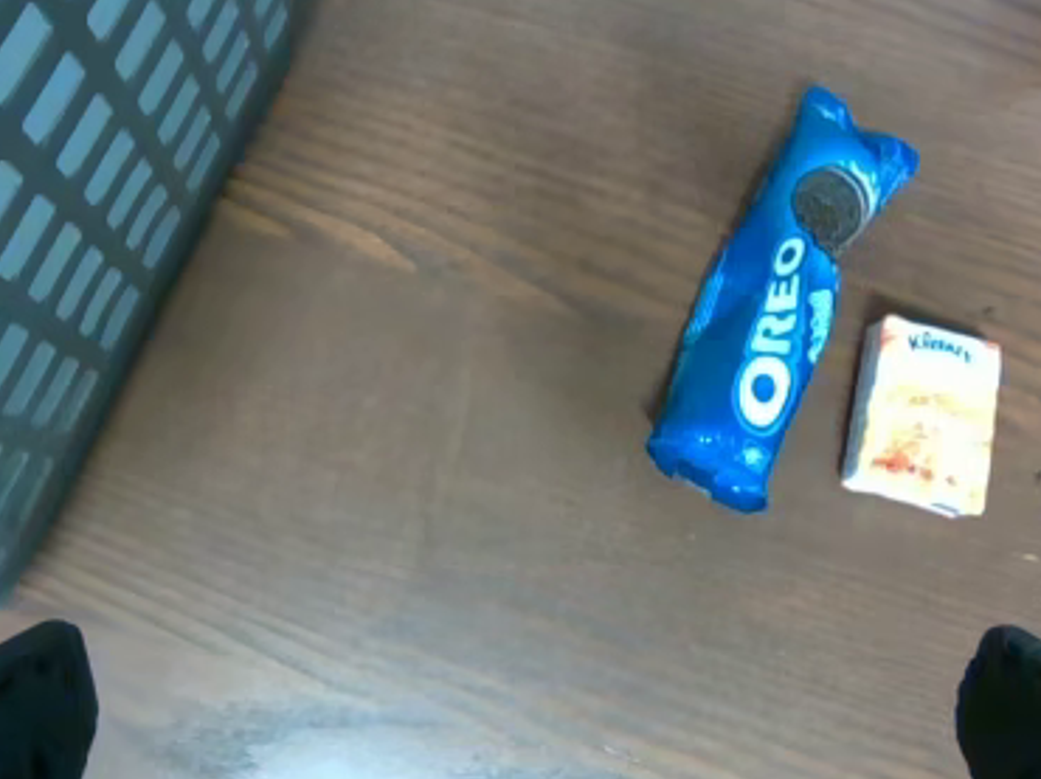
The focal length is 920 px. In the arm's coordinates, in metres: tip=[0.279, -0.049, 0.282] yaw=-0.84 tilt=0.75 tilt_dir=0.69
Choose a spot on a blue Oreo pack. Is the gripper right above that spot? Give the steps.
Blue Oreo pack: at (755, 336)
Spot straight below the gripper: (493, 639)
Gap right in the image ≈ 0.108 m
Gap up in the image ≈ 0.123 m
Image right, in the arm's axes = (cos(yaw), sin(yaw)) = (cos(-0.84), sin(-0.84)) = (0.667, -0.745)
Image up, in the arm's axes = (-sin(yaw), cos(yaw)) = (0.745, 0.667)
Move = gap right · image right + gap up · image up = 0.108 · (0.667, -0.745) + 0.123 · (0.745, 0.667) = (0.164, 0.002) m
Target = tip + move = (0.279, -0.049) + (0.164, 0.002) = (0.443, -0.047) m
Distance to move = √(0.164² + 0.002²) = 0.164 m
Lined up (within 0.02 m)? 0.164 ≥ 0.02, so no
